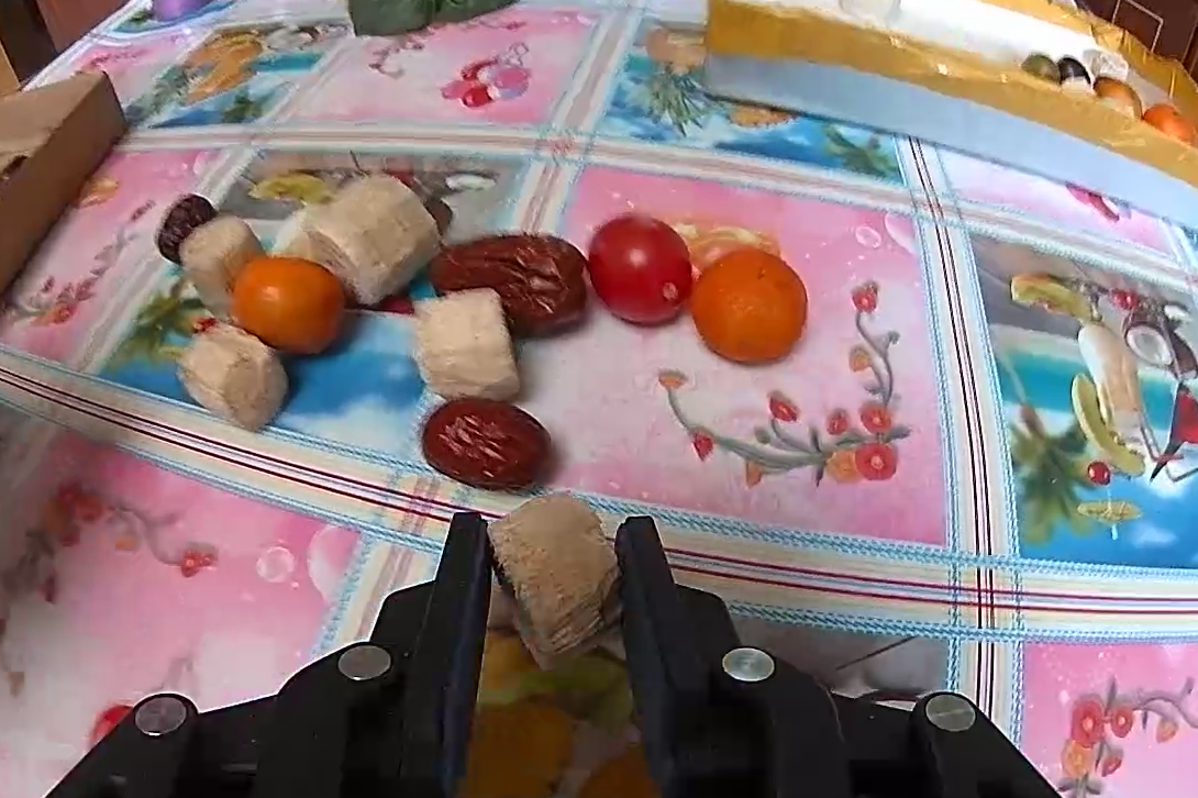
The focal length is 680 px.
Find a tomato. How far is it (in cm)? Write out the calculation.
Position in the image: (640, 269)
Endpoints: (641, 213), (641, 327)
Size in pixels = 327 - 213 = 114 px
Actual size ≈ 3.2 cm
Distance = focal length * actual size / size in pixels = 680 * 3.2 / 114 = 19.1 cm
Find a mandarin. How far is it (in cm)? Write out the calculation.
Position in the image: (286, 302)
Endpoints: (269, 347), (312, 261)
Size in pixels = sqrt((312 - 269)^2 + (347 - 261)^2) = 96 px
Actual size ≈ 2.7 cm
Distance = focal length * actual size / size in pixels = 680 * 2.7 / 96 = 19.1 cm
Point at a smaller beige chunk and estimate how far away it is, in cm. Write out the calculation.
Position in the image: (555, 577)
Endpoints: (511, 592), (616, 560)
Size in pixels = sqrt((616 - 511)^2 + (592 - 560)^2) = 110 px
Actual size ≈ 1.9 cm
Distance = focal length * actual size / size in pixels = 680 * 1.9 / 110 = 11.7 cm
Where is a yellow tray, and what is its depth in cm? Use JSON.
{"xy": [940, 82], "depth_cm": 21.8}
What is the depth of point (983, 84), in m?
0.210
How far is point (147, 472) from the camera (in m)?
0.173
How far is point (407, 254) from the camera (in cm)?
19.4
